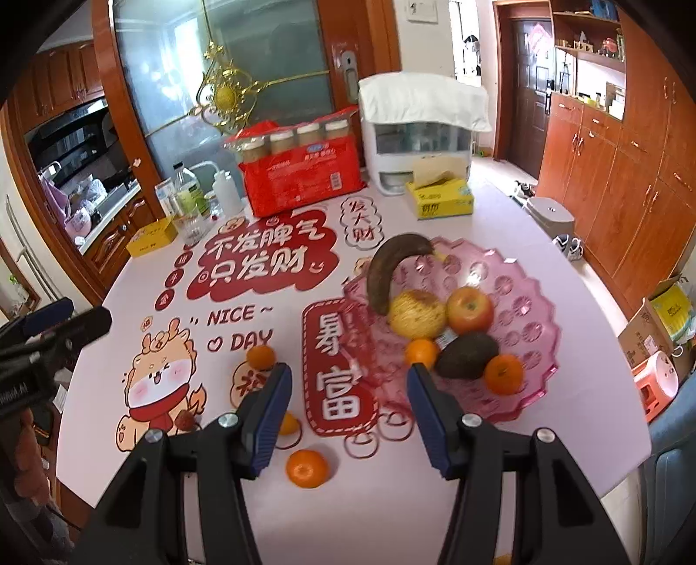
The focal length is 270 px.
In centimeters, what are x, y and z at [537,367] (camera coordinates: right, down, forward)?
(21.4, 7.8, 24.0)

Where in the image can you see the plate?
(512,304)

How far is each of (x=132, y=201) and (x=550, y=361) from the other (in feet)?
7.190

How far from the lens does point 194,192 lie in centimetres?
62.8

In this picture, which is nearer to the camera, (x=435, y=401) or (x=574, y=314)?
(x=435, y=401)

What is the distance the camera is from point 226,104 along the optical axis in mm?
538

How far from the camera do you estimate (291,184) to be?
578 mm

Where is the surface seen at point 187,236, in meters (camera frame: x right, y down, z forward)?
(-0.427, -0.166, 0.598)

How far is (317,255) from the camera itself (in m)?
0.496

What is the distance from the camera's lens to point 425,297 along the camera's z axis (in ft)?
1.036

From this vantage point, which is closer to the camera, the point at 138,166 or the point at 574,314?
the point at 574,314

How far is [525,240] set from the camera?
457 millimetres

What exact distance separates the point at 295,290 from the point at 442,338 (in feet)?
0.812

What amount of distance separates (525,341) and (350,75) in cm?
72.8

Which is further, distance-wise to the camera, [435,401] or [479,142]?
[479,142]

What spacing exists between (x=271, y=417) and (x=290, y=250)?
467 mm

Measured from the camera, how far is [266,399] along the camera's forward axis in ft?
0.290

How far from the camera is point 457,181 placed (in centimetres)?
50.3
